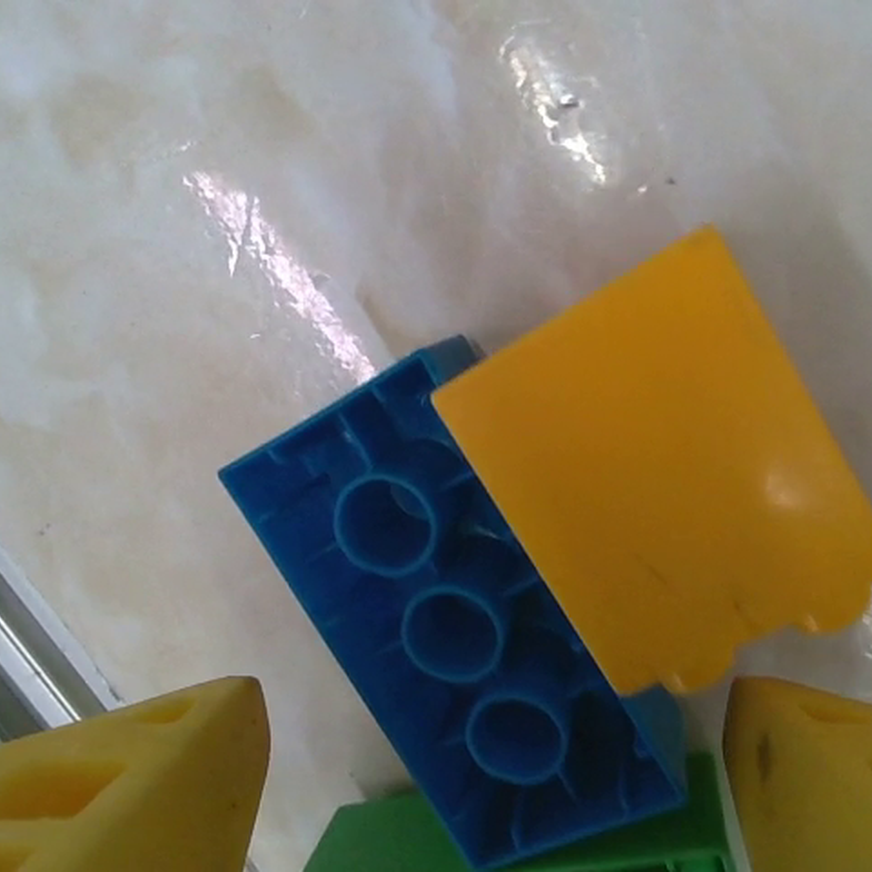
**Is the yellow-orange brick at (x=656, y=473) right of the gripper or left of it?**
right

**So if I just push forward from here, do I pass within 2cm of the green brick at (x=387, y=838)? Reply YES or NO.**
NO

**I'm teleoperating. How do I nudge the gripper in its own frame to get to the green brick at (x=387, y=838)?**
1.7cm to the left, 3.2cm down, 0.5cm forward

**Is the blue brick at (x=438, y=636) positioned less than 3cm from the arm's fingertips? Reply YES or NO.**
YES

